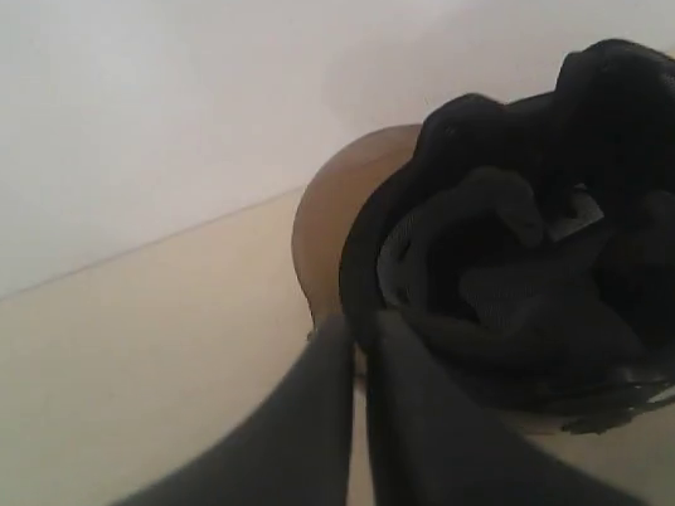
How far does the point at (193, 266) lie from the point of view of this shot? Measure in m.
0.624 meters.
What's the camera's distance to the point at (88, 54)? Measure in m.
Maybe 0.485 meters.
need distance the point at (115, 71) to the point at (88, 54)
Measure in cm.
2.3 centimeters
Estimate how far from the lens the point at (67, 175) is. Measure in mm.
It's about 568 millimeters away.
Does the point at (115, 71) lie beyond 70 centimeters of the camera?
Nope.
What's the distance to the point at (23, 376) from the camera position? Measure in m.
Somewhere near 0.591 meters.
